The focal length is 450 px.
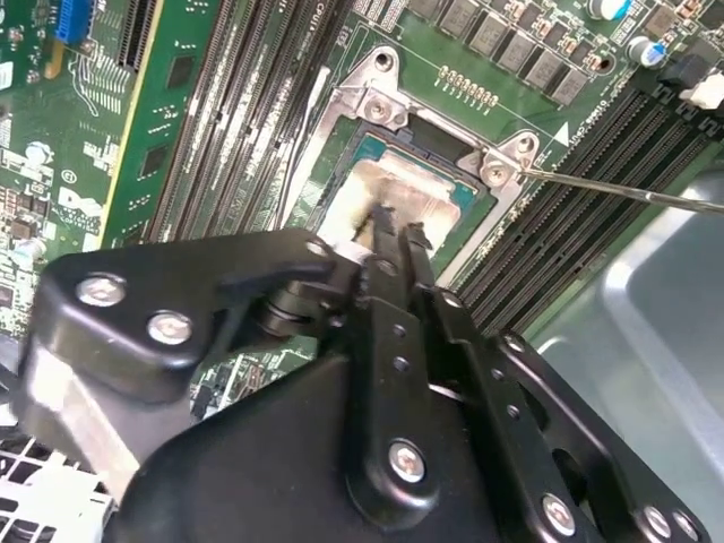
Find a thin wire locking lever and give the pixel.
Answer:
(634, 192)

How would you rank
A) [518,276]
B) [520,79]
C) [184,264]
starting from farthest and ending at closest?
[518,276]
[520,79]
[184,264]

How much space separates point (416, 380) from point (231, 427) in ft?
0.109

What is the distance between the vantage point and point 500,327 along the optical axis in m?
0.200

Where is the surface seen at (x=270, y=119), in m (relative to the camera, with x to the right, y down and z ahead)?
(-0.029, -0.050, 0.148)

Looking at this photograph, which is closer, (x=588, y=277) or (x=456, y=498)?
(x=456, y=498)

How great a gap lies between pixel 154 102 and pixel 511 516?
0.127 m

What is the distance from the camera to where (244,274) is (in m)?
0.089

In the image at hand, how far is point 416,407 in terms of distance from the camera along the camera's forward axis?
7.3cm

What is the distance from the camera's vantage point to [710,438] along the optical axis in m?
0.126

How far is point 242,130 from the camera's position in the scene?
15.0 cm

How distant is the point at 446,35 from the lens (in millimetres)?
134

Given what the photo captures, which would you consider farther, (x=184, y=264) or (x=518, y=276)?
(x=518, y=276)

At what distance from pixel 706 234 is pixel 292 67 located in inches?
5.96

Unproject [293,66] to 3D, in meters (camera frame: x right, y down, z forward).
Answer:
(-0.021, -0.063, 0.139)

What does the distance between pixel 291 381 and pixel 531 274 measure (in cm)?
13.6

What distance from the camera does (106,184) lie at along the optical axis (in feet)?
0.539

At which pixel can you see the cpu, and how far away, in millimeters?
[406, 187], 155 millimeters

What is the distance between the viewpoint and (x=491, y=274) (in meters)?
0.182
